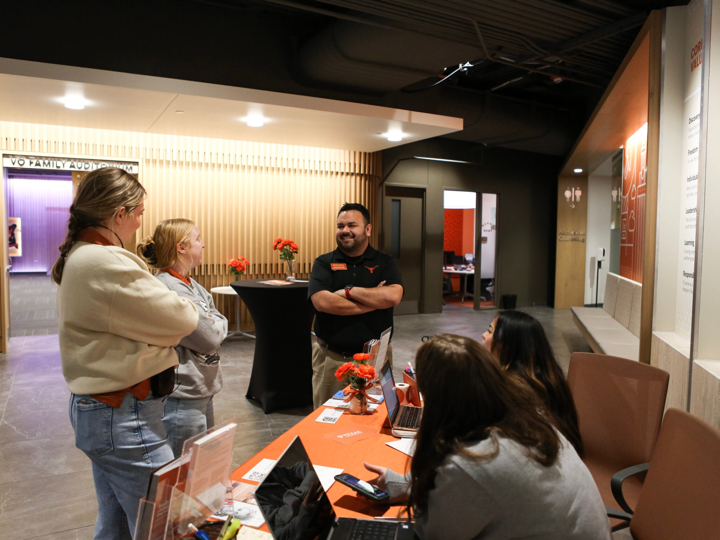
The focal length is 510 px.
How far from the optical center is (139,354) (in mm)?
1497

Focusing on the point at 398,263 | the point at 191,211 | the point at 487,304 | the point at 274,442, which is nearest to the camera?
the point at 274,442

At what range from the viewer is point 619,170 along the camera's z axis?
8.22m

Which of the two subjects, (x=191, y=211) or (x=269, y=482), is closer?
(x=269, y=482)

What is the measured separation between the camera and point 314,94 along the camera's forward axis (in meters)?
6.70

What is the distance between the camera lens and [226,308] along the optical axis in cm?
826

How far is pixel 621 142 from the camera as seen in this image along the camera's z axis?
25.9 ft

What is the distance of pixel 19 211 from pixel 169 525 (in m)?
11.3

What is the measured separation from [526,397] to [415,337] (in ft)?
21.8

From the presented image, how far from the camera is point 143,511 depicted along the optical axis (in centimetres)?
101

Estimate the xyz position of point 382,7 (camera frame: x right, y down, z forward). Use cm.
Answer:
(19, -226, 443)

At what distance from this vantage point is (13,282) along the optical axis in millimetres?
11529

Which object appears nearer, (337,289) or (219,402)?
(337,289)

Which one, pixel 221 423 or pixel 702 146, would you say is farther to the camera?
pixel 702 146

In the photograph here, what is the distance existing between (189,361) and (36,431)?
9.49 ft

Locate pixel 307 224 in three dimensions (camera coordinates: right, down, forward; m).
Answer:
(-0.91, -0.78, 8.78)

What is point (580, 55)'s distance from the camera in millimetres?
5920

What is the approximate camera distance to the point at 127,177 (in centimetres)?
164

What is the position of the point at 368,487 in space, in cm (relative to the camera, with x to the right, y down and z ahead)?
(3, 69, 163)

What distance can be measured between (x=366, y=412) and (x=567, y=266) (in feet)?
34.2

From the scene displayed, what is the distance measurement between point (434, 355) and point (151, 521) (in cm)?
70

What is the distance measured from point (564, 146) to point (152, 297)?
10.3 metres

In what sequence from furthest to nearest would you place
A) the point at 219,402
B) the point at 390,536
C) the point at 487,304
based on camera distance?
the point at 487,304 → the point at 219,402 → the point at 390,536
